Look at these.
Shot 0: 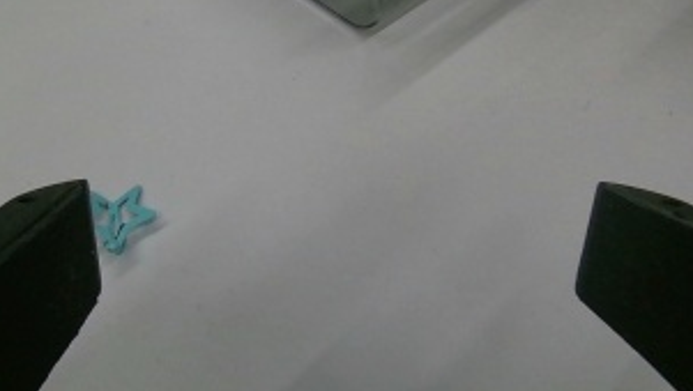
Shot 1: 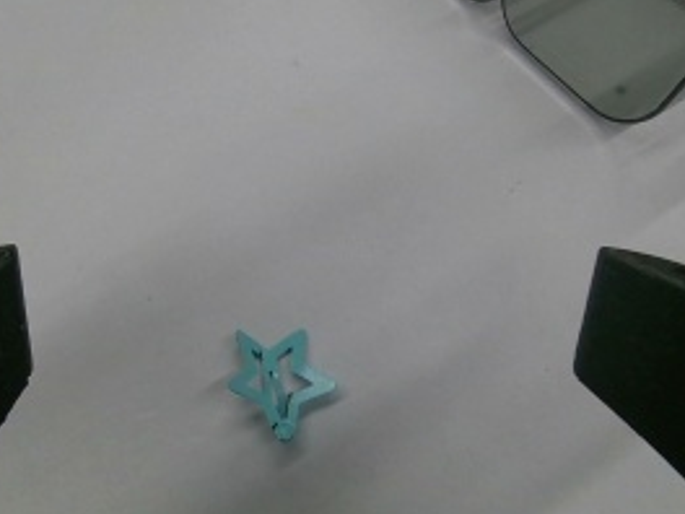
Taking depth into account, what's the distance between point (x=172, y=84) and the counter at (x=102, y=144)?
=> 3.1 centimeters
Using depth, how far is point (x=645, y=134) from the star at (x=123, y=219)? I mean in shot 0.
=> 18.3 centimeters
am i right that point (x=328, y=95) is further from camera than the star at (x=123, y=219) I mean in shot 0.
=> Yes
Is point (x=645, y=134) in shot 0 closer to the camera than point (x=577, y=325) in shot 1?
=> No
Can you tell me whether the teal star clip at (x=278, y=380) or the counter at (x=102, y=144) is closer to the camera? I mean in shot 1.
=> The teal star clip
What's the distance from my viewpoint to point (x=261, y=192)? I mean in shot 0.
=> 17.2 centimeters
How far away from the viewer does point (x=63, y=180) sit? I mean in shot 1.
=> 16.6 centimeters
